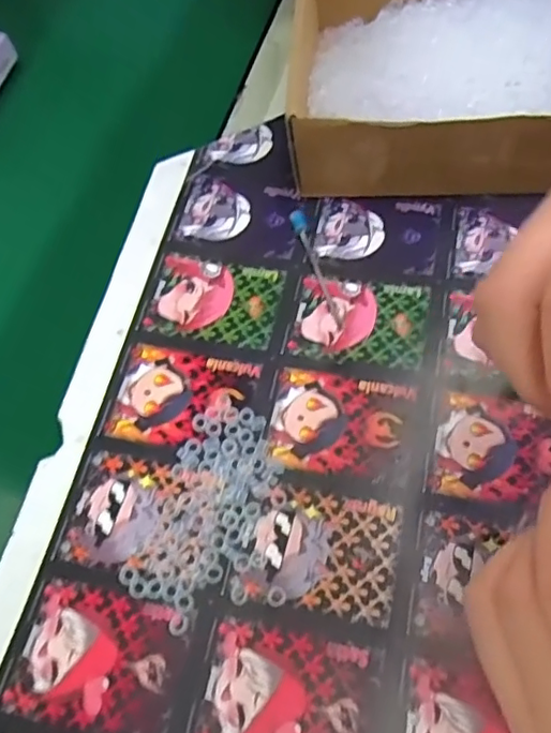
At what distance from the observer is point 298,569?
12.28 inches

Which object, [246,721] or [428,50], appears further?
[428,50]

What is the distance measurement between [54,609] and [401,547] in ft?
0.575

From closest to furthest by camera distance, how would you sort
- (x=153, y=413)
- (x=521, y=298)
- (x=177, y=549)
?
(x=521, y=298)
(x=177, y=549)
(x=153, y=413)

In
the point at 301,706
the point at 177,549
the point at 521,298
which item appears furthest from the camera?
the point at 177,549

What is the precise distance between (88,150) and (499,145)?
0.743 metres

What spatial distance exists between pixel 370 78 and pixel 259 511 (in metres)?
0.282

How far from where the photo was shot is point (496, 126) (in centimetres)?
32.8

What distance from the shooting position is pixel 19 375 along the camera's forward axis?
1115mm

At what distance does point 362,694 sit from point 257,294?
0.223 metres

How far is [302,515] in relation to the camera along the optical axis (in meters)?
0.322

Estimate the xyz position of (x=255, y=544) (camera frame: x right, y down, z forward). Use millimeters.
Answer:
(-9, 90, 319)

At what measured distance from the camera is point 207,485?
333mm

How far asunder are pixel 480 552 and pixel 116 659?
18.3cm

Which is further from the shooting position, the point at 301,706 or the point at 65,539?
the point at 65,539

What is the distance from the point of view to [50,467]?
349 millimetres

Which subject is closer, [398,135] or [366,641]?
[366,641]

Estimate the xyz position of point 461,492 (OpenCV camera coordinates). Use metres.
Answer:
(0.097, 0.065, 0.314)

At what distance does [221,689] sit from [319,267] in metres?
0.235

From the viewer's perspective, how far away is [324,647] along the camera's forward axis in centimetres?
29.6

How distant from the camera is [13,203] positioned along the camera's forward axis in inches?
37.53

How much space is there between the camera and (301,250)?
38.9 centimetres

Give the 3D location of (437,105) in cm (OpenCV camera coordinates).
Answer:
(10.2, -16.4, 36.0)
